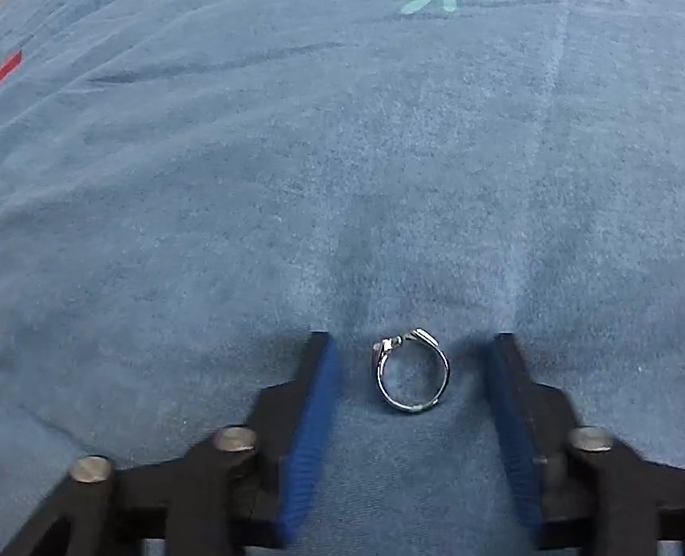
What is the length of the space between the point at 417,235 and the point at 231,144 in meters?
0.080

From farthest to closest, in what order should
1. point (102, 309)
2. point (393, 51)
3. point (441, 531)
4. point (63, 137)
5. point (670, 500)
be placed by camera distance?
point (63, 137)
point (393, 51)
point (102, 309)
point (441, 531)
point (670, 500)

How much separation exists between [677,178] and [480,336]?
7.8cm

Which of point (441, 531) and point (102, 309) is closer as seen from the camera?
point (441, 531)

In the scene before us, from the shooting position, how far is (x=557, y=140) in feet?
0.450

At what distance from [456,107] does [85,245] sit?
144 mm

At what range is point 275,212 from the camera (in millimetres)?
150

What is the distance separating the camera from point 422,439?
107 mm

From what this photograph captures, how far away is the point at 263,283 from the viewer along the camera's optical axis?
5.47 inches

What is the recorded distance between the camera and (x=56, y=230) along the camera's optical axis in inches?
6.95

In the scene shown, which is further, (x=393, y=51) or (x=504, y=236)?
(x=393, y=51)

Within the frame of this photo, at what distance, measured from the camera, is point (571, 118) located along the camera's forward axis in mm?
140

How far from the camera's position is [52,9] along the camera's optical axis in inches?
13.75

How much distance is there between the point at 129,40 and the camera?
244 mm

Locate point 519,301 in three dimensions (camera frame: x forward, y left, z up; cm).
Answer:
(11.6, -4.3, -0.6)

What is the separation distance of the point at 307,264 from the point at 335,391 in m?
0.040

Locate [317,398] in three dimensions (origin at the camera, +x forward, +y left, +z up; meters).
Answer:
(0.099, 0.005, -0.025)

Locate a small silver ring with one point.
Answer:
(409, 374)
